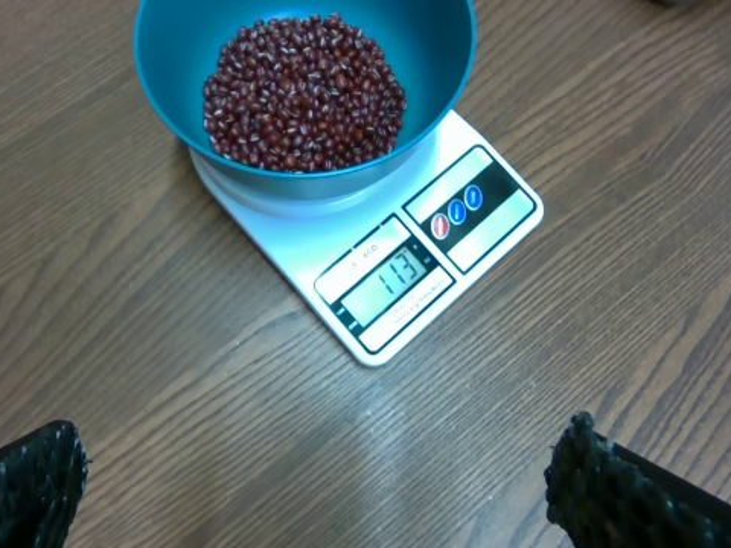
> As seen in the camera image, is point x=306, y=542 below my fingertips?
Yes.
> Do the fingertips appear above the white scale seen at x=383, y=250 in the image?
No.
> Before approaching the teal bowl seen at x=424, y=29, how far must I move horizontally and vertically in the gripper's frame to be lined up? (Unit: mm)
To center the teal bowl seen at x=424, y=29 on the tool axis, the gripper moves 56 millimeters right and 75 millimeters up.
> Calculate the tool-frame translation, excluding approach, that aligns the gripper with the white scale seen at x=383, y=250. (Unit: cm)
Move the gripper 3.3 centimeters right and 4.3 centimeters down.
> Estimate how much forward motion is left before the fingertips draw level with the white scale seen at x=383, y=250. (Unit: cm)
About 19.7 centimeters along the axis.
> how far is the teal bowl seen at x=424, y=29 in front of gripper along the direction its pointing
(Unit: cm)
Estimated 24.3 centimeters.
